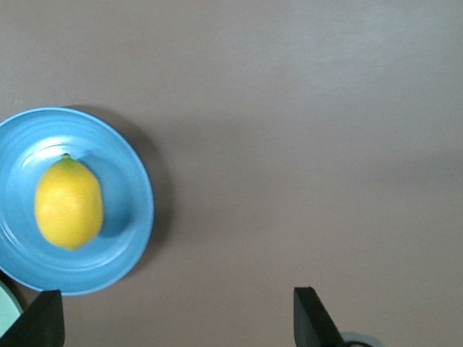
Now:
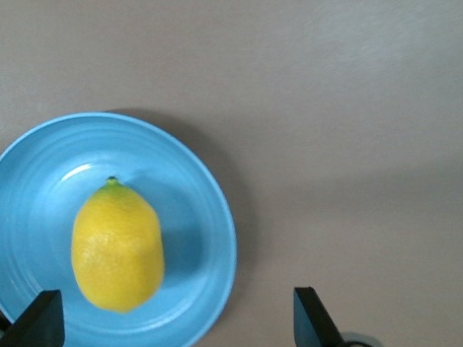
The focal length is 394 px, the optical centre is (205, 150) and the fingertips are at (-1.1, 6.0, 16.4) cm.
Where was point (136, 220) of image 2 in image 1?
[80, 183]
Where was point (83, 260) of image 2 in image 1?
[42, 209]
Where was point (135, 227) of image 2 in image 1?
[79, 188]
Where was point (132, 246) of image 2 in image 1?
[76, 200]
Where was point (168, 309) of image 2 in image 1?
[107, 252]
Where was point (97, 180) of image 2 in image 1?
[57, 156]
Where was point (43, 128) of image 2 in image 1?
[16, 118]
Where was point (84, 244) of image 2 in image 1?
[43, 198]
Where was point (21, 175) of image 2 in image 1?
[1, 151]
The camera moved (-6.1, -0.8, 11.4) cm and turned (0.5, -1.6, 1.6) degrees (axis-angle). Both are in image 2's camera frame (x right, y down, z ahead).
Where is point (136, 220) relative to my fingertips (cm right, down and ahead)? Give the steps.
In image 1: (80, 183)
Lens distortion: small
Without the rotation = (80, 183) rotated by (-0.5, 1.6, -1.6) degrees = (93, 189)
Parallax in x = 93 - 136 = -43 px
Pixels from centre = 93 - 205 = -112 px
Depth = (focal length · move right - pixels from centre · move ahead) / parallax = (394 · (-6.1) - (-112) · 11.4) / (-43) = (-2403.4 - (-1276.8)) / (-43) = -1126.6 / (-43) = 26.2 cm
Right of the camera = (x - centre x) · depth / focal length = (136 - 205) · 26.2 / 394 = -4.6 cm
Down from the camera = (y - centre y) · depth / focal length = (220 - 150) · 26.2 / 394 = 4.7 cm
Offset = (right, down, depth) - fingertips = (-4.6, 4.7, 26.2) - (-1.1, 6.0, 16.4) = (-3.5, -1.3, 9.8) cm
Between the fingers? no
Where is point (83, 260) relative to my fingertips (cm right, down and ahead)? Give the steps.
In image 1: (42, 209)
Lens distortion: small
Without the rotation = (42, 209) rotated by (-0.5, 1.6, -1.6) degrees = (56, 216)
Parallax in y = 216 - 260 = -44 px
Pixels from centre = 216 - 150 = 66 px
Depth = (focal length · move down - pixels from centre · move ahead) / parallax = (394 · (-0.8) - 66 · 11.4) / (-44) = (-315.2 - 752.4) / (-44) = -1067.6 / (-44) = 24.3 cm
Right of the camera = (x - centre x) · depth / focal length = (83 - 205) · 24.3 / 394 = -7.5 cm
Down from the camera = (y - centre y) · depth / focal length = (260 - 150) · 24.3 / 394 = 6.8 cm
Offset = (right, down, depth) - fingertips = (-7.5, 6.8, 24.3) - (-1.1, 6.0, 16.4) = (-6.4, 0.8, 7.9) cm
Between the fingers? no
